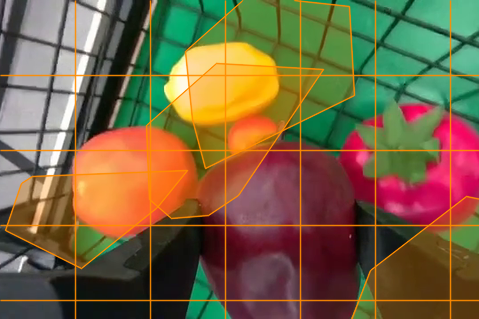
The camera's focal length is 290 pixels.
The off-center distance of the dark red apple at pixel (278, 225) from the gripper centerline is 0.2 cm left.
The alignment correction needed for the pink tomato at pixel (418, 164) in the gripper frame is 6.3 cm right and 1.1 cm up.
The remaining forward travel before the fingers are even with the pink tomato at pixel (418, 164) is 2.2 cm.
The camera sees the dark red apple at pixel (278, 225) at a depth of 8.8 cm.
